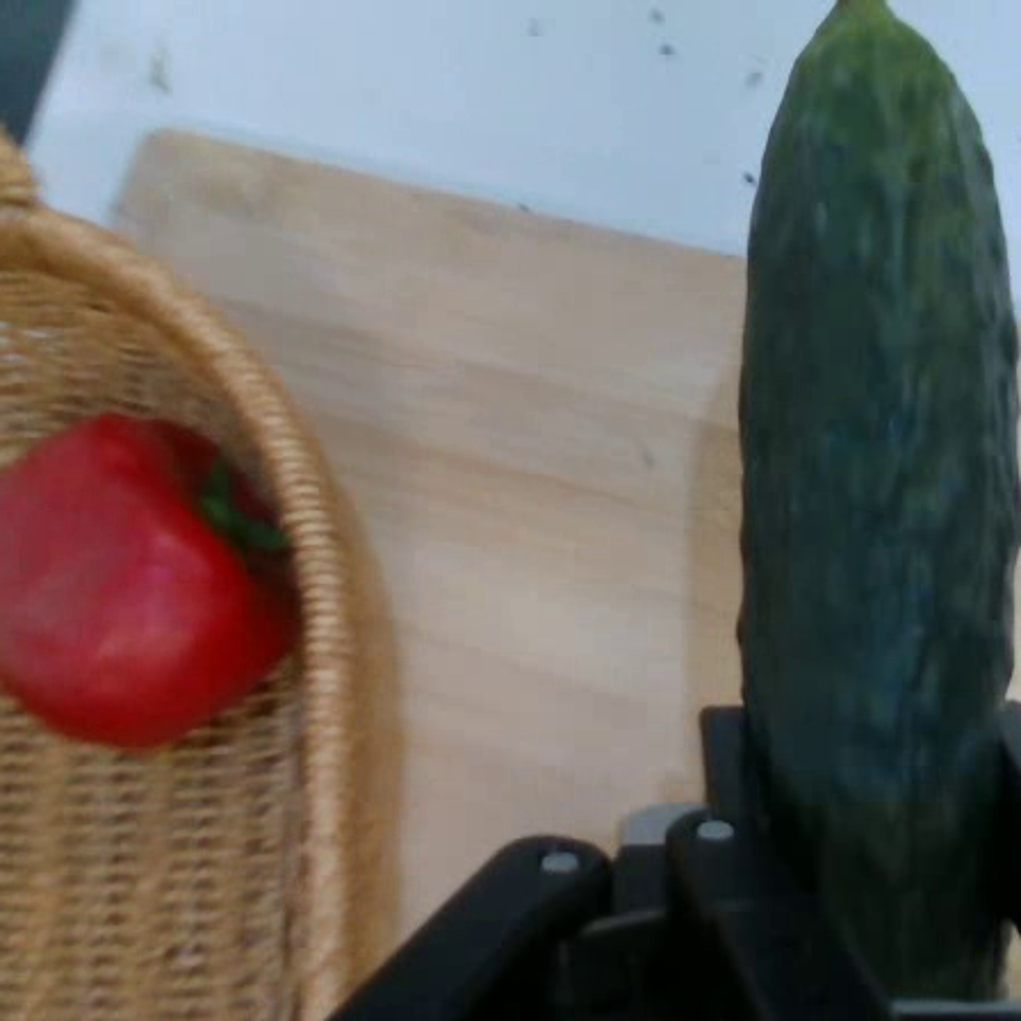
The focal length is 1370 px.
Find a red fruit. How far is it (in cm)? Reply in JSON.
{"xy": [110, 582], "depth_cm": 29.6}
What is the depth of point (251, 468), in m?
0.329
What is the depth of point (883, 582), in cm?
14.1
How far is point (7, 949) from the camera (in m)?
0.351
